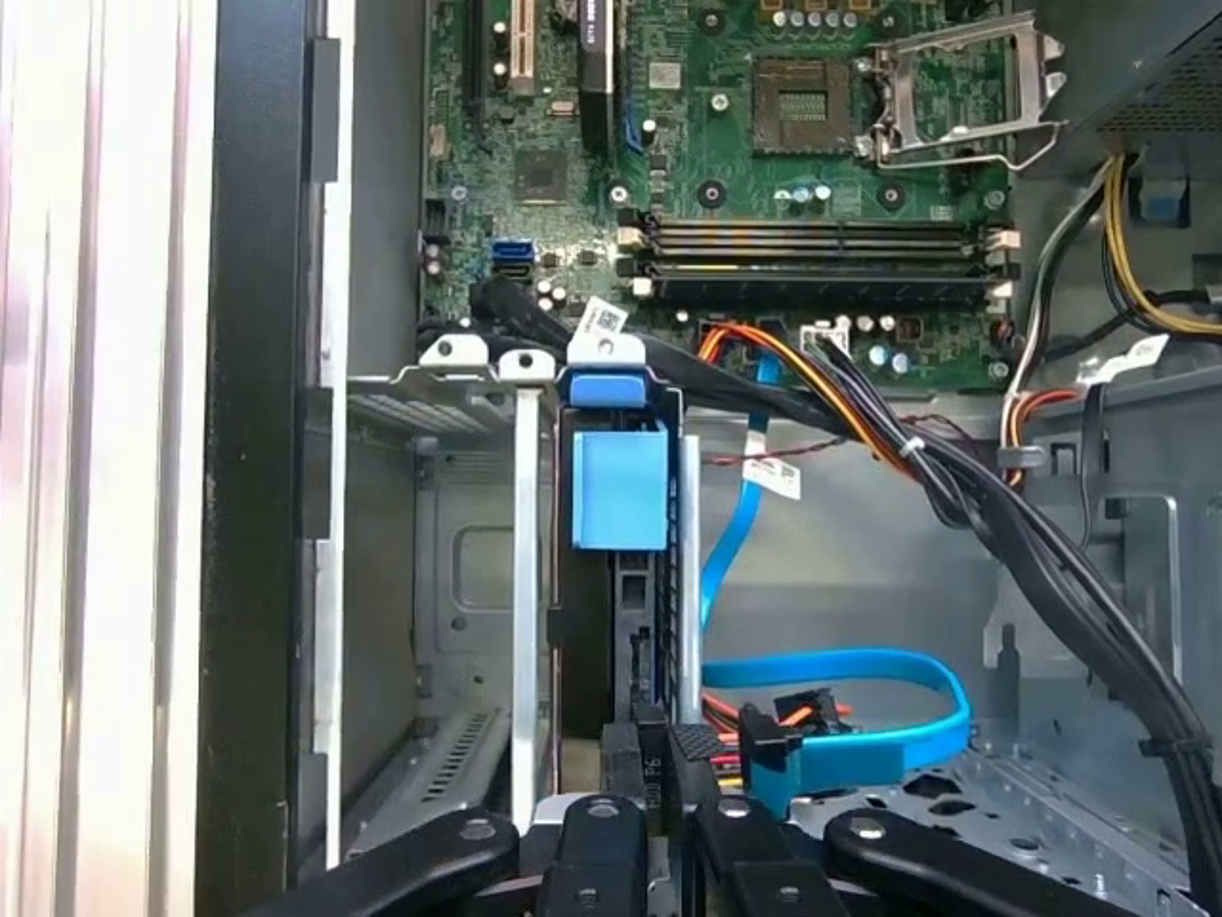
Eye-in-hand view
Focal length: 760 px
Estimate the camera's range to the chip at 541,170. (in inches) 12.4 in.
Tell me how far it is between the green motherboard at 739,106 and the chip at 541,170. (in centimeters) About 8.8 cm, straight-line.
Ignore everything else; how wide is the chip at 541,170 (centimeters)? I'd estimate 2.1 cm.
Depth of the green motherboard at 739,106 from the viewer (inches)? Its depth is about 12.4 in.
